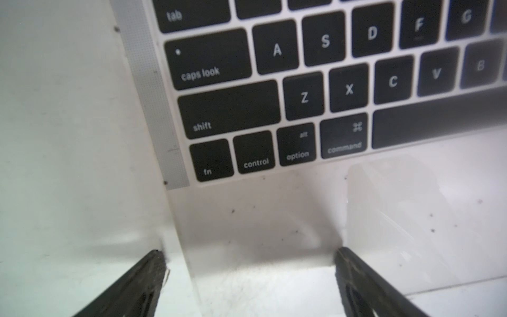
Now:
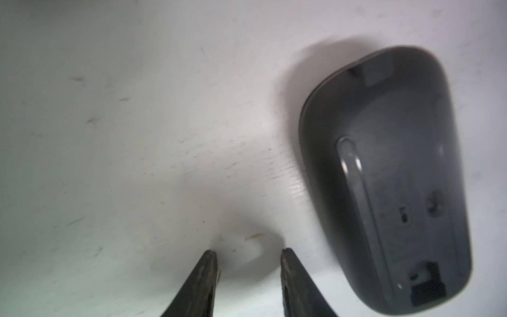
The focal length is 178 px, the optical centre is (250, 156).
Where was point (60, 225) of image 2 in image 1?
out of view
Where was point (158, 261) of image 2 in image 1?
out of view
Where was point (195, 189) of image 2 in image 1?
out of view
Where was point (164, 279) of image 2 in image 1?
out of view
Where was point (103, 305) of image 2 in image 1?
out of view
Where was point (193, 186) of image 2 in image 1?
out of view
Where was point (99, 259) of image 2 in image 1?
out of view
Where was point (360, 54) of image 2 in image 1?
out of view
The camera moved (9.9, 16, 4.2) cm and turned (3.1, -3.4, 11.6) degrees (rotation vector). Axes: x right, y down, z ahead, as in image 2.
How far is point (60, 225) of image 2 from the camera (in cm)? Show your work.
Same point in image 1: out of view, so can't triangulate
Depth by eye ≈ 8.8 cm
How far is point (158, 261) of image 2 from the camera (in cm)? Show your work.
Same point in image 1: out of view, so can't triangulate
Depth by eye ≈ 9.6 cm
